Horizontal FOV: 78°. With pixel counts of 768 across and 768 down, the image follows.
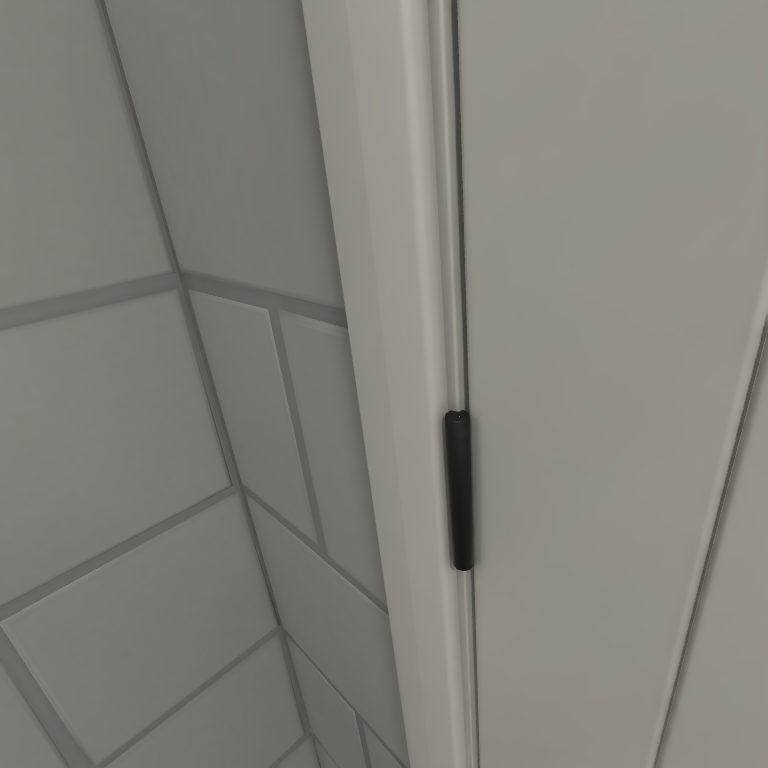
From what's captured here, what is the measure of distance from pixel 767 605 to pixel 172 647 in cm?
53.8

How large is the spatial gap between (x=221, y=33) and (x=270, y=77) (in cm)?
4.7

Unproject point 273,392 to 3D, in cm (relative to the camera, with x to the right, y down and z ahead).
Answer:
(-8.4, 0.6, 36.0)

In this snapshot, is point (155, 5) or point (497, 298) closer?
point (497, 298)

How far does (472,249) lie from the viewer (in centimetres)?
17.8

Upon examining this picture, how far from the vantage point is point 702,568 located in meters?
0.158

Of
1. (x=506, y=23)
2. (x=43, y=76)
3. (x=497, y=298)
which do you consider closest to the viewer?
(x=506, y=23)

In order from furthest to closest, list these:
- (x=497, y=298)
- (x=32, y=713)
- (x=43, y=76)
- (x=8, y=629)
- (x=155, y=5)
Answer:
(x=32, y=713) > (x=8, y=629) > (x=43, y=76) > (x=155, y=5) > (x=497, y=298)

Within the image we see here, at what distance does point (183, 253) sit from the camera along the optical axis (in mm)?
389

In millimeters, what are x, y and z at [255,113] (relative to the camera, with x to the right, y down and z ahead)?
(-67, -141, 247)

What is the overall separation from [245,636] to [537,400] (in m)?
0.536

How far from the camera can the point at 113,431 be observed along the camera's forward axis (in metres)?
0.408

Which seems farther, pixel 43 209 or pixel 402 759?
pixel 402 759

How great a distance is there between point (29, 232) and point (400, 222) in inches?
12.00

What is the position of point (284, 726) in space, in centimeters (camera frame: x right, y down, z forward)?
(-13.8, 47.6, 65.8)

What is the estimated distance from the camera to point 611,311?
14.8 centimetres

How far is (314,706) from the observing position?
2.058 ft

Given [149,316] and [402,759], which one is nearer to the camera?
[149,316]

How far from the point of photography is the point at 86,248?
1.188 feet

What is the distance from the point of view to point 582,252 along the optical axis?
5.82 inches

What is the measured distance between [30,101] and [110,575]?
1.269 feet

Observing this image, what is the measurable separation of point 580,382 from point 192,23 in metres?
0.280

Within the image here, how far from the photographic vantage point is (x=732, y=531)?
0.145 meters
